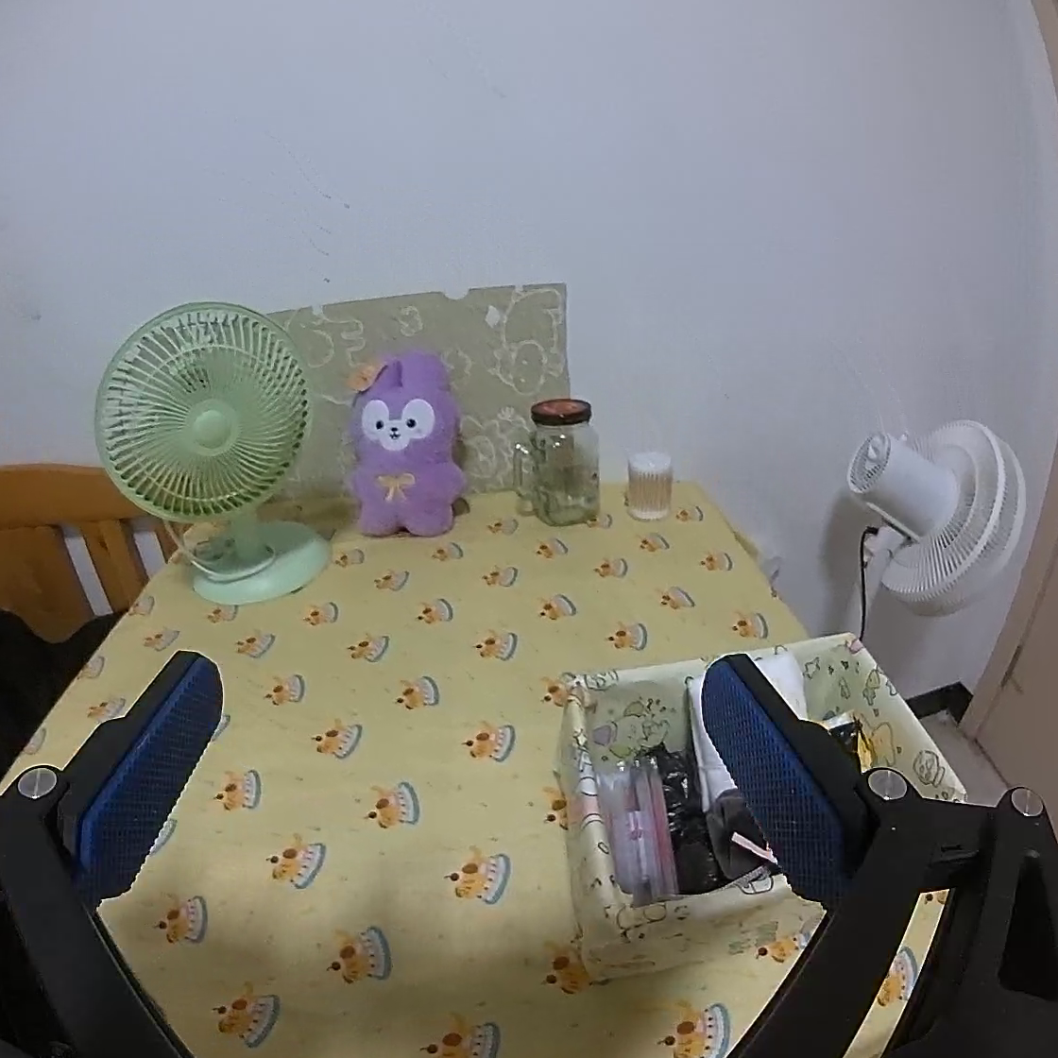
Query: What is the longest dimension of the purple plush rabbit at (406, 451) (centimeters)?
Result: Roughly 22.7 centimeters.
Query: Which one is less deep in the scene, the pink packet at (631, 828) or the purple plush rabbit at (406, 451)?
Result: The pink packet is nearer.
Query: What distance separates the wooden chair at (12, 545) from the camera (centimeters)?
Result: Approximately 83.9 centimeters.
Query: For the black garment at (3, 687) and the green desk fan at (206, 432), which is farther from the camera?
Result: The black garment, by depth.
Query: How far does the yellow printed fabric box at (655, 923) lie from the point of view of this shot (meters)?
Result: 0.174 meters from the camera.
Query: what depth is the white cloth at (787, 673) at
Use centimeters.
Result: Approximately 28.6 centimeters.
